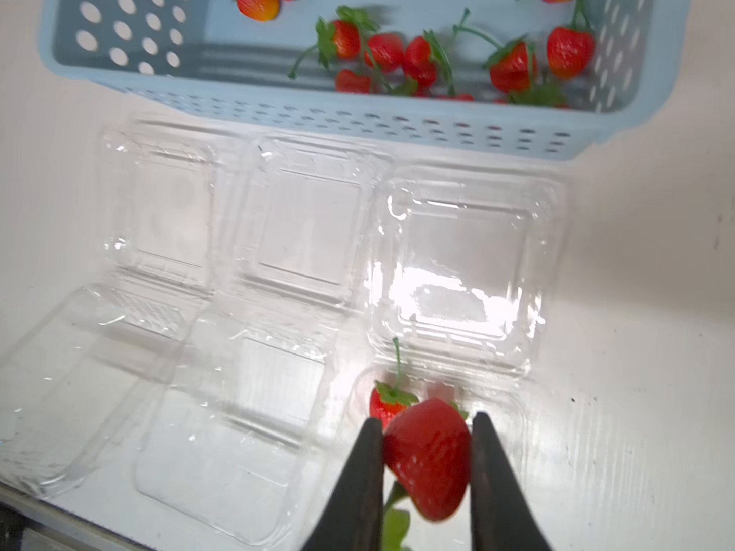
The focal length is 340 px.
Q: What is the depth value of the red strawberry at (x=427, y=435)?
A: Estimated at 8.6 centimeters.
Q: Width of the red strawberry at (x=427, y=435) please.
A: Probably around 2.0 centimeters.
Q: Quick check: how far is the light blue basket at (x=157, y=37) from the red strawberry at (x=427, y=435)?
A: They're about 28.4 centimeters apart.
